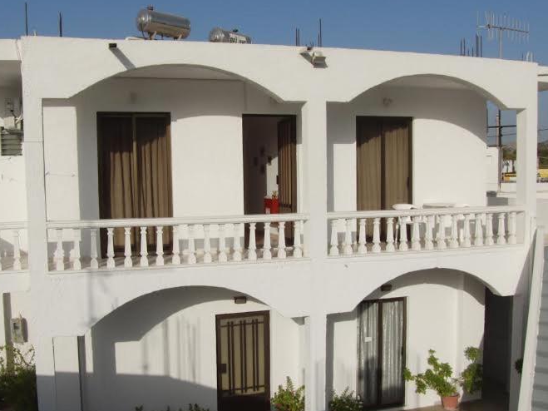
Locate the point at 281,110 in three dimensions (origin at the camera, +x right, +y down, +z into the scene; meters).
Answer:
(0.13, -1.75, 9.52)

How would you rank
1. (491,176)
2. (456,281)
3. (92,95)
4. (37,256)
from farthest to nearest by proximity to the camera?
(491,176) → (456,281) → (92,95) → (37,256)

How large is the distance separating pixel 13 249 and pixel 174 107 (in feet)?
12.9

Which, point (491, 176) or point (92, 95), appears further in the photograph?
point (491, 176)

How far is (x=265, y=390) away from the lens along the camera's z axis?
9787mm

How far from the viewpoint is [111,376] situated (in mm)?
8798

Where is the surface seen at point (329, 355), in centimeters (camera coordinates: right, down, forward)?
(108, 294, 1010)

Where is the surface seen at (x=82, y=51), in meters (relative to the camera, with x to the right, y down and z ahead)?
(-2.67, -2.15, 7.12)

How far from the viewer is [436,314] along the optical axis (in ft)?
35.3

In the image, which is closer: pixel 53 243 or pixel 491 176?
pixel 53 243

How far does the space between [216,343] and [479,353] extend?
5.50m

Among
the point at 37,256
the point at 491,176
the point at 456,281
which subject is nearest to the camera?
the point at 37,256

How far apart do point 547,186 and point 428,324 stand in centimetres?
670

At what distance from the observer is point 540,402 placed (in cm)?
764

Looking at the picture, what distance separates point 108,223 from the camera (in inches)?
294

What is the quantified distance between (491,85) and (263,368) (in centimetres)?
662

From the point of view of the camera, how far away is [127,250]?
751 cm

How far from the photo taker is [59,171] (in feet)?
27.6

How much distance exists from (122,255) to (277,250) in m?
2.68

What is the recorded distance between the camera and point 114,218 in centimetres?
896

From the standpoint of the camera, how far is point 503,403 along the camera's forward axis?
10833 millimetres

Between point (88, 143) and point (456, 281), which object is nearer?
point (88, 143)

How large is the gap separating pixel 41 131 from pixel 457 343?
8906 millimetres
